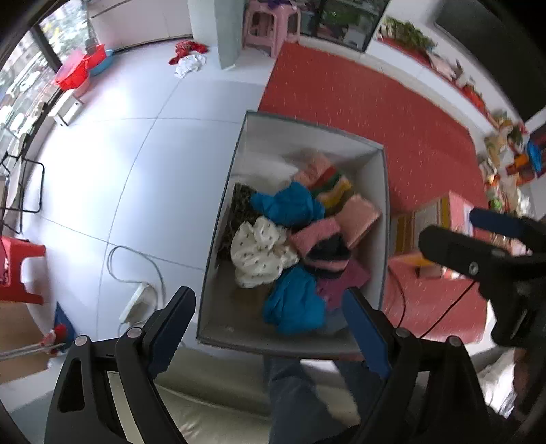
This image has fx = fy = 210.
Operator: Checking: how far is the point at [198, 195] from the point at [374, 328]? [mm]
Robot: 881
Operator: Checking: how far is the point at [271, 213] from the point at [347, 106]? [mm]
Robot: 333
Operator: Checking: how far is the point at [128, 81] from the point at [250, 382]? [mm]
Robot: 1929
